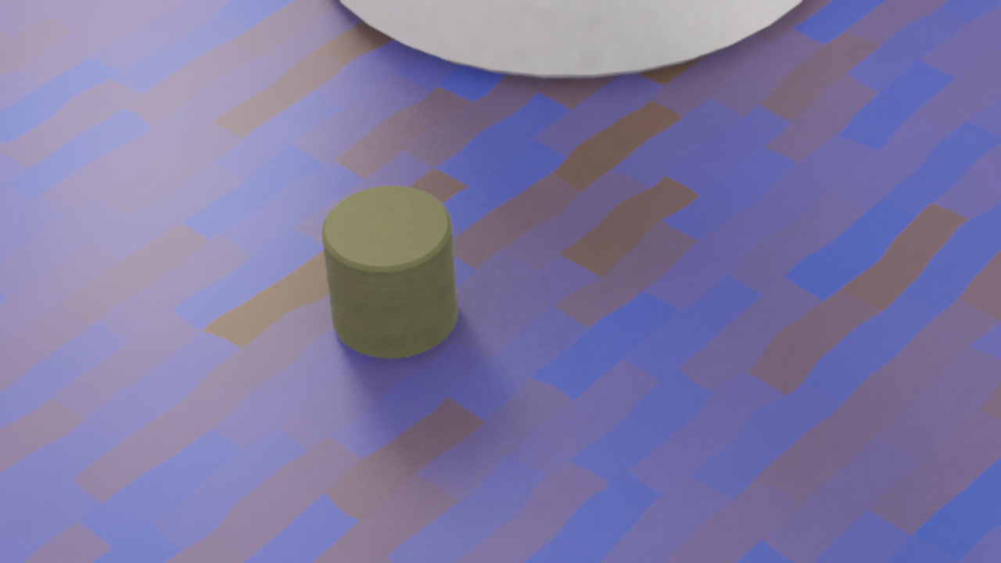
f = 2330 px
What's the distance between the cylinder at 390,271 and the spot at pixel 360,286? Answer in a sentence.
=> The straight-line distance between the cylinder at 390,271 and the spot at pixel 360,286 is 0.008 m.
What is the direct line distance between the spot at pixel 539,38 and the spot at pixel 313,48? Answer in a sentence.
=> The spot at pixel 313,48 lies at a distance from the spot at pixel 539,38 of about 0.063 m.
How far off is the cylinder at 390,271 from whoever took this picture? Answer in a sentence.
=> The camera's distance to the cylinder at 390,271 comes out to 0.488 m.
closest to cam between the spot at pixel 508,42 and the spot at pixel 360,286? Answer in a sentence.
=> Weighing the spot at pixel 508,42 against the spot at pixel 360,286 for camera distance, the nearer is the spot at pixel 360,286.
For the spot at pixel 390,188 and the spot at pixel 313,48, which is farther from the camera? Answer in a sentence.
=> Comparing how far the spot at pixel 390,188 and the spot at pixel 313,48 are from the camera, the farther is the spot at pixel 313,48.
